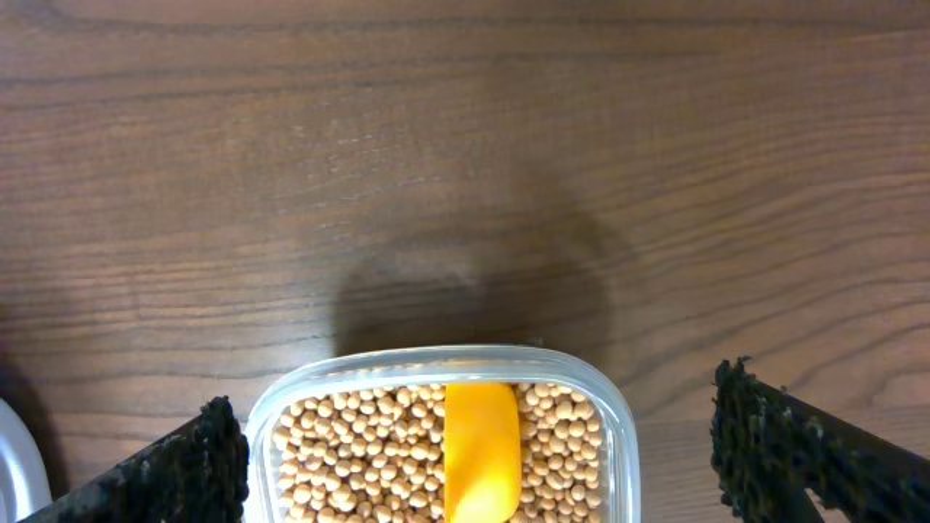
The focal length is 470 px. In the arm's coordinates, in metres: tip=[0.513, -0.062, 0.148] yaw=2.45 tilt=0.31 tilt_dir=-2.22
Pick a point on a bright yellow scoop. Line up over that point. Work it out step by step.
Bright yellow scoop: pixel (483, 420)
Where the gripper would land: (465, 291)
Offset right in the image ≈ 0.008 m
Offset up in the image ≈ -0.039 m
Image right, in the arm's axes = (cos(yaw), sin(yaw)) = (cos(2.45), sin(2.45)) = (-0.770, 0.638)
Image up, in the arm's axes = (-sin(yaw), cos(yaw)) = (-0.638, -0.770)
Move = offset right × image right + offset up × image up = 0.008 × (-0.770, 0.638) + (-0.039) × (-0.638, -0.770) = (0.019, 0.035) m
Goal = tip + move = (0.513, -0.062) + (0.019, 0.035) = (0.532, -0.027) m
Length of the move = √(0.019² + 0.035²) = 0.040 m
Lined up before the move (within 0.02 m)? 0.040 ≥ 0.02, so no
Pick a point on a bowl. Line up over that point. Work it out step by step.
Bowl: pixel (459, 363)
Where the gripper would land: (465, 291)
Offset right in the image ≈ -0.001 m
Offset up in the image ≈ -0.015 m
Image right, in the arm's axes = (cos(yaw), sin(yaw)) = (cos(2.45), sin(2.45)) = (-0.770, 0.638)
Image up, in the arm's axes = (-sin(yaw), cos(yaw)) = (-0.638, -0.770)
Move = offset right × image right + offset up × image up = -0.001 × (-0.770, 0.638) + (-0.015) × (-0.638, -0.770) = (0.010, 0.011) m
Goal = tip + move = (0.513, -0.062) + (0.010, 0.011) = (0.523, -0.051) m
Length of the move = √(0.010² + 0.011²) = 0.015 m
Lined up before the move (within 0.02 m)? 0.015 < 0.02, so yes
